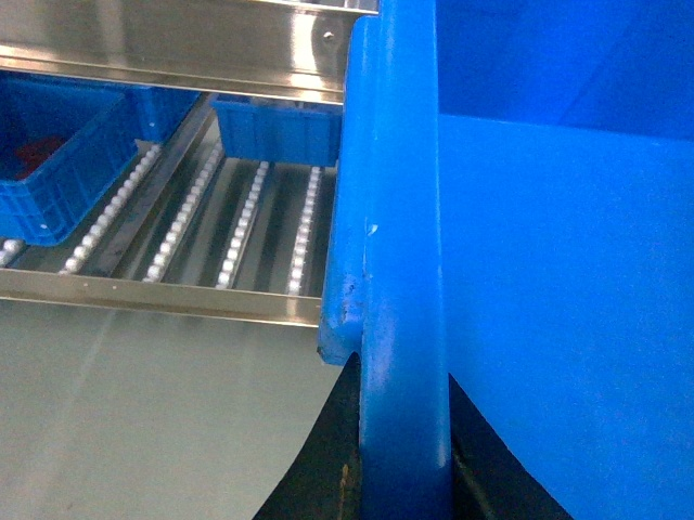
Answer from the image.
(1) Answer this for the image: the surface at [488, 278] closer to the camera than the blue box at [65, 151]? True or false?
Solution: True.
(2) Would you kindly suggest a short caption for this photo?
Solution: Blue containers on a metal roller rack
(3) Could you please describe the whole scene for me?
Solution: A metal rack with rows of small pale rollers stands over a plain greenish-grey floor, with blue plastic containers on it and a reddish item inside the one at the left. A large, smooth blue surface fills much of the right side. A black, pointed gripper part reaches in from the bottom edge.
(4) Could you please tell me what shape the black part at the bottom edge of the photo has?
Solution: It tapers upwards to narrow points, roughly like a triangle.
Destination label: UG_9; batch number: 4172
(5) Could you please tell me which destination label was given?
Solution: The destination label given is UG_9.
